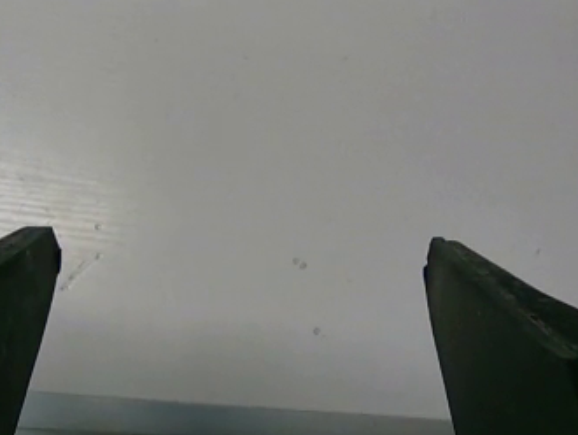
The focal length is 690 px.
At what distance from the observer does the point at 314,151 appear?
1.351 ft

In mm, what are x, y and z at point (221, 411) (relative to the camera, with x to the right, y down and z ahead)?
(-37, 106, 386)

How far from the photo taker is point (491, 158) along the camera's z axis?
448 mm

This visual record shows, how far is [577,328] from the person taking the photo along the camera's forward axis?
0.317 ft

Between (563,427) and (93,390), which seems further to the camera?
(93,390)

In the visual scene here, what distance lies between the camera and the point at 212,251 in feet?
1.274

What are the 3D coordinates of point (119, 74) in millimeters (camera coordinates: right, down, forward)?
(-95, -80, 381)

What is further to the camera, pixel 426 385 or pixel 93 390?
pixel 426 385

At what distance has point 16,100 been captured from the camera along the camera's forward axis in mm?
363

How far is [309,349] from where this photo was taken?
0.401m

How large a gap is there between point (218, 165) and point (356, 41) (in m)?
0.120

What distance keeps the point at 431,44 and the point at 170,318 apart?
0.238 meters

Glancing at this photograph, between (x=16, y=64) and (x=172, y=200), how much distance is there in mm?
113

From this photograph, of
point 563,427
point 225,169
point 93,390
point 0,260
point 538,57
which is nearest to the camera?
point 563,427

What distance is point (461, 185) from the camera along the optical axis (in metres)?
0.440

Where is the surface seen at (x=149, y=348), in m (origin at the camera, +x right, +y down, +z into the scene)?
(-0.075, 0.070, 0.374)

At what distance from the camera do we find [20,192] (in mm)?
359

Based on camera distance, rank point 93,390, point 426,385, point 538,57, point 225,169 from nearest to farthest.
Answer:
point 93,390 < point 225,169 < point 426,385 < point 538,57

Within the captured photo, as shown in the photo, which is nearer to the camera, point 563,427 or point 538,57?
point 563,427

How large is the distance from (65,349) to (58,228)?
0.208 feet

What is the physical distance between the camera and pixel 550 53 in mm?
470

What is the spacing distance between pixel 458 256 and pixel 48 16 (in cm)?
31.4

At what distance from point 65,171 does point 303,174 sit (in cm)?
13.6
